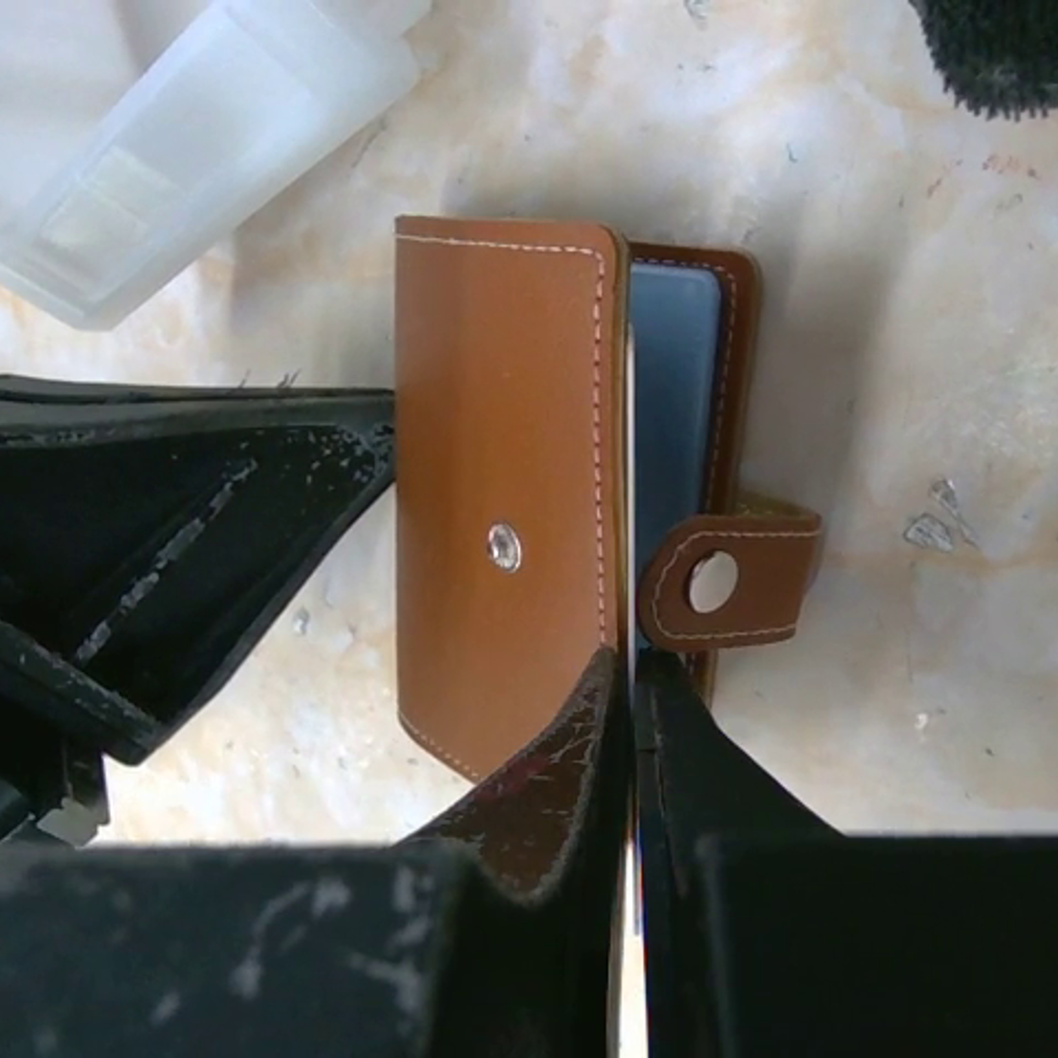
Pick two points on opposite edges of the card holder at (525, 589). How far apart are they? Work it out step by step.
Physical size ~ 6.8 cm
Opposite edges: (398, 499), (755, 497)
Size in the image = sqrt((755 - 398)**2 + (499 - 497)**2) = 357 px
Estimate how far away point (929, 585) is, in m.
0.157
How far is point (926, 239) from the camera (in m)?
0.147
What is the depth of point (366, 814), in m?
0.254
